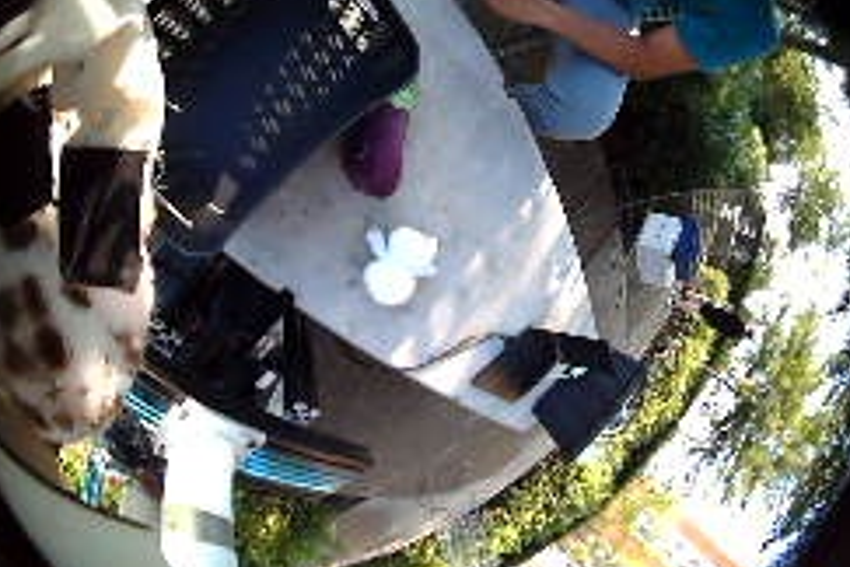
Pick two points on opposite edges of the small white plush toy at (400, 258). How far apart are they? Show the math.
Actual span ≈ 12.2 cm
Edge pixels: (400, 229), (400, 302)
Span in pixels = 302 − 229 = 73 px
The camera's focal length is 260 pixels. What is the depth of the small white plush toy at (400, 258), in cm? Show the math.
Depth = focal length × actual span ÷ span in pixels = 260 × 12.2 ÷ 73 = 43.5 cm
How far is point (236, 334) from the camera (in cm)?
47.3
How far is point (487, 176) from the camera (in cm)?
51.1
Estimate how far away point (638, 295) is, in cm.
224.2
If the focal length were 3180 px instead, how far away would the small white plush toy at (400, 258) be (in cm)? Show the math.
Depth = focal length × actual span ÷ span in pixels = 3180 × 12.2 ÷ 73 = 531.5 cm
